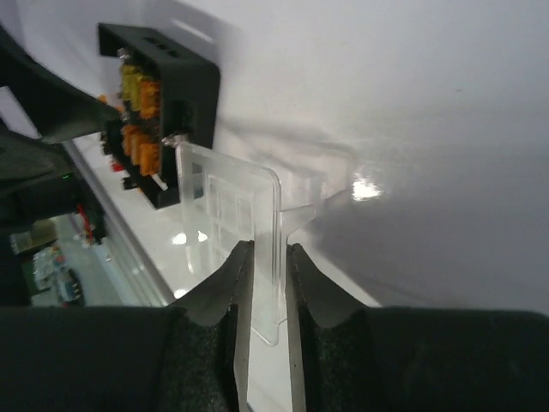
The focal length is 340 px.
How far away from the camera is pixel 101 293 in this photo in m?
0.602

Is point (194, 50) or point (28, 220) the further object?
point (28, 220)

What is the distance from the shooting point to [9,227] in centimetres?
44.6

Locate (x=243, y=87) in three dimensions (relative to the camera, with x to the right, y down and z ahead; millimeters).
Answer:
(-17, -59, 164)

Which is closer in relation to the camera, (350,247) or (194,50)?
(350,247)

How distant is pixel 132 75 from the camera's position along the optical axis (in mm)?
187

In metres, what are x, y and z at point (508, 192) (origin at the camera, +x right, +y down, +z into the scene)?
(0.063, -0.004, 0.090)

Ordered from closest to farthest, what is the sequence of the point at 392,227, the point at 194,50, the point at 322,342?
the point at 322,342
the point at 392,227
the point at 194,50

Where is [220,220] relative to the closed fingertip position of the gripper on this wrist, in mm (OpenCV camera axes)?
(-24, -12, 29)

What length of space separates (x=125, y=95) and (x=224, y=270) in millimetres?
151

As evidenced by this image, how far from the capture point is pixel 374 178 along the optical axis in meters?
0.121

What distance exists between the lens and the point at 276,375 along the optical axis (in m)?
0.211

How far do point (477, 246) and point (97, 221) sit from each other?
1.555 feet

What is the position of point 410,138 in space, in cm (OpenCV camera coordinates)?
(4.3, -2.2, 10.7)

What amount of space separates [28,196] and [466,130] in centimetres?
53.9

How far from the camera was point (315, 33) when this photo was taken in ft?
0.409

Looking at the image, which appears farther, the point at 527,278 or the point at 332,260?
the point at 332,260

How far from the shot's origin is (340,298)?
84mm

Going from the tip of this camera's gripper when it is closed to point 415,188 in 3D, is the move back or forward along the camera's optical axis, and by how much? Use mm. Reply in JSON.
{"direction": "back", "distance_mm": 39}

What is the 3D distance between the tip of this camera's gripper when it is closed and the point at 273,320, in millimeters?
33

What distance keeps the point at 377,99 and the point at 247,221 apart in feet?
0.258

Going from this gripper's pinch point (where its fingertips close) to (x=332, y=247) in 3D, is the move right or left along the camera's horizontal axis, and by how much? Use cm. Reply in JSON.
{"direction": "right", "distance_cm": 3.0}

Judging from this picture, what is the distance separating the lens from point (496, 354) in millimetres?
31

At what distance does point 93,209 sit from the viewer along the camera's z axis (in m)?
0.460

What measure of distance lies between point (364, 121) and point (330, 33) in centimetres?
3.4

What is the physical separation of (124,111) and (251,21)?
0.111 m

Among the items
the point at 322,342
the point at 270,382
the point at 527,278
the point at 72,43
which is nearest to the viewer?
the point at 322,342
